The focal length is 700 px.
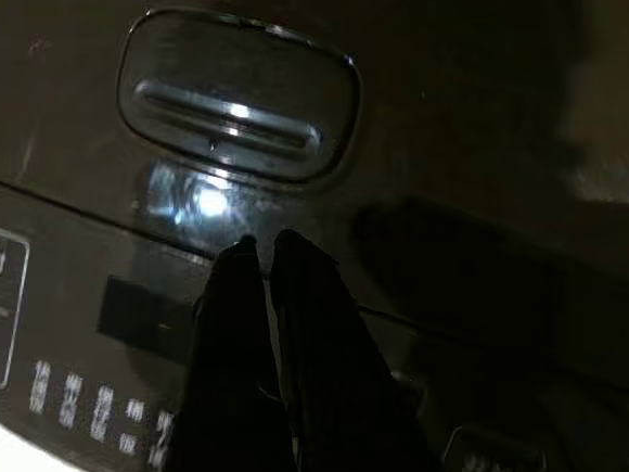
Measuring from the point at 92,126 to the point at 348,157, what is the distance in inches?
2.61

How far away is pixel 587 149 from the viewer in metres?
0.16

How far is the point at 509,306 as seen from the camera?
16.3 centimetres

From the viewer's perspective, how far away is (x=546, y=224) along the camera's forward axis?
0.16 meters

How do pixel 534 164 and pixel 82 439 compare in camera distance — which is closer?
pixel 534 164

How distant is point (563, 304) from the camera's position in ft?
0.53

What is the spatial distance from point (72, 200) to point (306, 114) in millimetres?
66

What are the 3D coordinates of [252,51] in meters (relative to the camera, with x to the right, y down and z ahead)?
(-0.016, -0.043, 0.165)

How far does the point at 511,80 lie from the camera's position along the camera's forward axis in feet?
0.52

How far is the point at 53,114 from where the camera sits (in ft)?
0.58

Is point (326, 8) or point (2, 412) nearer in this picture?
point (326, 8)

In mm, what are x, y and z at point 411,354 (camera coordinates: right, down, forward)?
(22, 28, 169)

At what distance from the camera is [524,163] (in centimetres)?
15.9

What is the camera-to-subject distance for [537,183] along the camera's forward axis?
6.27 inches

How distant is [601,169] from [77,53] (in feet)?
0.41

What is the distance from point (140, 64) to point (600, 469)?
14.5cm

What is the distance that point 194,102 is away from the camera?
6.65 inches

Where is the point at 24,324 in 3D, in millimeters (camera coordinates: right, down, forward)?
(-84, 25, 189)

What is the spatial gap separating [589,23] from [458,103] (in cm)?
2.9

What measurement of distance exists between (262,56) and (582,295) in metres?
0.09

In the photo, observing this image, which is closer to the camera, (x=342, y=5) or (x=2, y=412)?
(x=342, y=5)
